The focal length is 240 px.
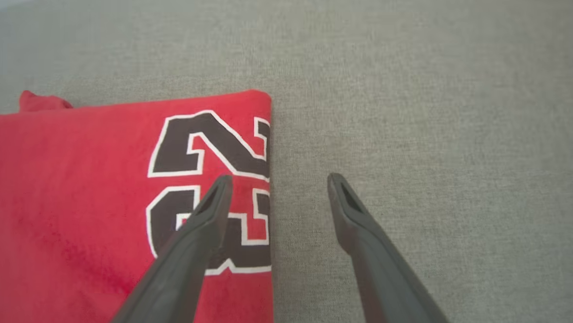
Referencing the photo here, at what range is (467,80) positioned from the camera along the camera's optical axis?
16.8 centimetres

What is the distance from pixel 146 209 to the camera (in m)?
0.127

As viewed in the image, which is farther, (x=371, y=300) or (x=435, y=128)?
(x=435, y=128)

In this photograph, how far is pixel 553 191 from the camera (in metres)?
0.137

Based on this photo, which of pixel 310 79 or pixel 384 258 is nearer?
pixel 384 258

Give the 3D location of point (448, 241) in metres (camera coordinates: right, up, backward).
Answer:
(0.097, -0.048, -0.136)

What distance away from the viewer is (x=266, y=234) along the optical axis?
0.411 feet

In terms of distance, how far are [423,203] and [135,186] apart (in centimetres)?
17.1

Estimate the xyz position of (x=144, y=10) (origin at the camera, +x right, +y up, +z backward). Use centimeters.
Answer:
(-14.8, 15.7, -25.2)

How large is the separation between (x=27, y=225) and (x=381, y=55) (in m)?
0.265

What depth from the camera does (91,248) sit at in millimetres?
129

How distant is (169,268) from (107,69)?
9.21 inches

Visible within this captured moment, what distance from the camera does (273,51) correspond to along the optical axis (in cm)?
20.0

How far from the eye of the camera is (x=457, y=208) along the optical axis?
141 mm

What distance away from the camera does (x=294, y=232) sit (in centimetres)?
14.9

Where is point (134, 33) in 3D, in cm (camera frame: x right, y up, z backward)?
(-14.9, 12.6, -23.6)

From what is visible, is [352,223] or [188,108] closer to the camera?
[352,223]

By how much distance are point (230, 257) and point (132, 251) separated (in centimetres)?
5.8

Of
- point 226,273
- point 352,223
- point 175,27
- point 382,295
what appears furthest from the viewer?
point 175,27

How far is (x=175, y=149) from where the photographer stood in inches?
5.39

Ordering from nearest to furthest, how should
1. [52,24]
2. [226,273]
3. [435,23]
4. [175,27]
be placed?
[226,273]
[435,23]
[175,27]
[52,24]

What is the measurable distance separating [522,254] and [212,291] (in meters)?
0.174

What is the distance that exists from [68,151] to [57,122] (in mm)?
24
